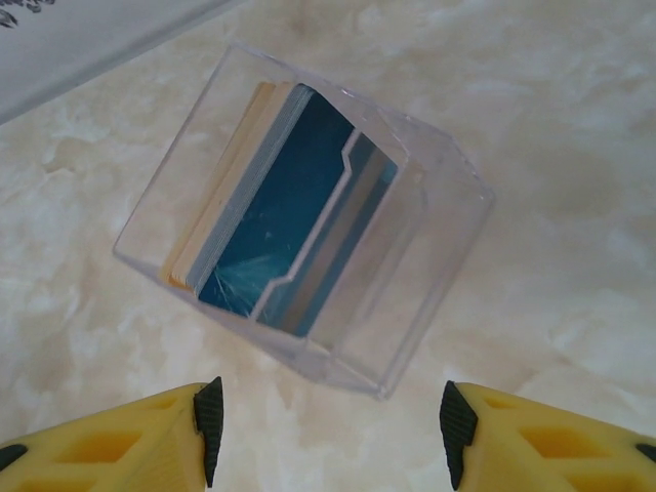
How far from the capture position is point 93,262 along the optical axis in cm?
25.4

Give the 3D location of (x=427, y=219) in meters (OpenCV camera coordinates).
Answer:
(0.047, -0.014, 0.189)

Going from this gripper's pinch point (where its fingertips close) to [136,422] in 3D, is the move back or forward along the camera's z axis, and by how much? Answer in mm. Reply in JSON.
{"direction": "back", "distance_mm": 22}

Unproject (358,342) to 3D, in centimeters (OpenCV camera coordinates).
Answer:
(1.4, 4.3, 18.8)

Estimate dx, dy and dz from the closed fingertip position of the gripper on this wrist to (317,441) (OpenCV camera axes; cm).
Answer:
(-0.6, 5.2, 9.0)

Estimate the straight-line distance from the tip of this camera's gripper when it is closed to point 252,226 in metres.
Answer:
0.073

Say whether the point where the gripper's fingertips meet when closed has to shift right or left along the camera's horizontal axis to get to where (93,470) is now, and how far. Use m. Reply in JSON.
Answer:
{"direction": "left", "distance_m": 0.035}

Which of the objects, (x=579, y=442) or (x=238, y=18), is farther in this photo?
(x=238, y=18)

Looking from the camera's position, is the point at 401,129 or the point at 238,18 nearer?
the point at 401,129

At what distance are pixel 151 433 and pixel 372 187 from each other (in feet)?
0.420

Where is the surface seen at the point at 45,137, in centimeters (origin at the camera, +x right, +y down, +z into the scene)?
(-21.2, -8.4, 29.9)

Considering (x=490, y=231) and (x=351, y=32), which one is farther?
(x=351, y=32)

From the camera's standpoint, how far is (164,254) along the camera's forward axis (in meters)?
0.237

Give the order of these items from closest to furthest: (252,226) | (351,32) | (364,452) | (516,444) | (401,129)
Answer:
(516,444) < (252,226) < (364,452) < (401,129) < (351,32)

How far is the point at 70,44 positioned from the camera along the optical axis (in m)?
0.298

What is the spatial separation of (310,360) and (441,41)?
0.575ft

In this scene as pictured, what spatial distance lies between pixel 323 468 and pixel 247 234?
0.113 metres

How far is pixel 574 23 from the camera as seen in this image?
0.187 m

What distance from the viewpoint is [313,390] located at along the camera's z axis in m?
0.189

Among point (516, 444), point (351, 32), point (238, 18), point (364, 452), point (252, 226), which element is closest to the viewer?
point (516, 444)

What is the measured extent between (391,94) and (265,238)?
114mm

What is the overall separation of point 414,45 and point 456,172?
0.253ft

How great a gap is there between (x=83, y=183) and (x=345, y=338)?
21.3cm

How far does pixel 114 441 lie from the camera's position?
2.84 inches

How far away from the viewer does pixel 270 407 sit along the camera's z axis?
0.195 meters

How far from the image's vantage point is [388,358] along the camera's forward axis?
0.181m

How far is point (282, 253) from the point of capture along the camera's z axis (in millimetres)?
152
